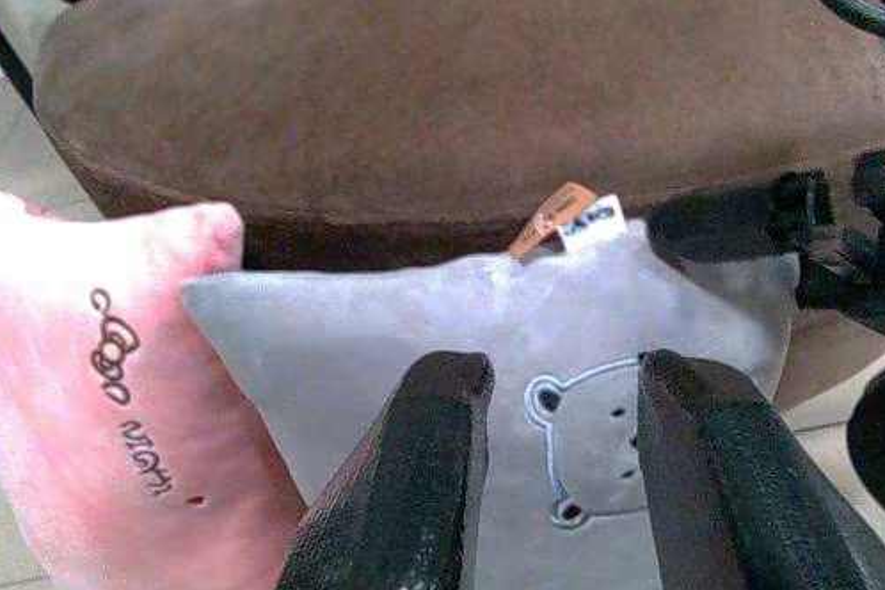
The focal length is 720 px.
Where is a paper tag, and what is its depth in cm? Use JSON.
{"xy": [599, 224], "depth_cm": 31.4}
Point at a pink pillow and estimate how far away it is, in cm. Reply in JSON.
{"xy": [153, 496], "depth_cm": 40.4}
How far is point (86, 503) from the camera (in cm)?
40.9
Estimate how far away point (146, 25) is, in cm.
44.5
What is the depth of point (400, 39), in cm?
37.7
